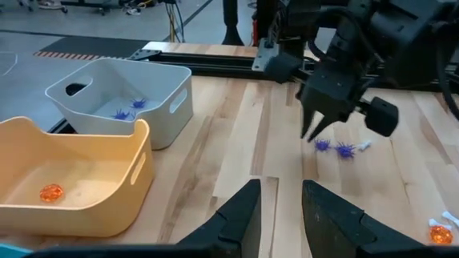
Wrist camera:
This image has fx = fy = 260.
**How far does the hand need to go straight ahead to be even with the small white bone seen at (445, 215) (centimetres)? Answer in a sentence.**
In the gripper's forward direction, the gap from the tips to the small white bone seen at (445, 215) measures 18.0 centimetres.

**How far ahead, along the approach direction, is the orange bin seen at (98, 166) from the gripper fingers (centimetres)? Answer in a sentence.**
Ignoring sideways offset, the orange bin seen at (98, 166) is ahead of the fingertips along the gripper's axis by 25.0 centimetres.

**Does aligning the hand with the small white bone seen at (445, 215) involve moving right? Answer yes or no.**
yes

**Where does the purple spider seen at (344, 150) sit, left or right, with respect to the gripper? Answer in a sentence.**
Measured against the claw, the purple spider seen at (344, 150) lies right.

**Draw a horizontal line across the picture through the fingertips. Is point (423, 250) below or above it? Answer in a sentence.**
Point (423, 250) appears below the fingertips in the picture.

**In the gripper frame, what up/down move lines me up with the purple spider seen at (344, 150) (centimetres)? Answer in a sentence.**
The TCP, moving up or down in gripper coordinates to center on the purple spider seen at (344, 150), needs to go 9.1 centimetres down.

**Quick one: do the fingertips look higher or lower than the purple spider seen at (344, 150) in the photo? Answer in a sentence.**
In the photo, the fingertips appear lower than the purple spider seen at (344, 150).

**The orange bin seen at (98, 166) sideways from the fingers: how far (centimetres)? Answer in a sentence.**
The side offset from the fingertips to the orange bin seen at (98, 166) works out to 24.7 centimetres left.

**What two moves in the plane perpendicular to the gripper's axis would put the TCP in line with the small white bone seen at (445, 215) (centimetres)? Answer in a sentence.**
The sideways and vertical offset from the gripper's axis to the small white bone seen at (445, 215) is 22.6 centimetres right and 13.8 centimetres down.

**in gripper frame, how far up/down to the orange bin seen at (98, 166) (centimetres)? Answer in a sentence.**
For the arm to point straight at the orange bin seen at (98, 166), its up/down shift in the tool frame is 10.3 centimetres down.

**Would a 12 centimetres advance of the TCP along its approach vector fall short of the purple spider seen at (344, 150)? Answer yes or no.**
yes

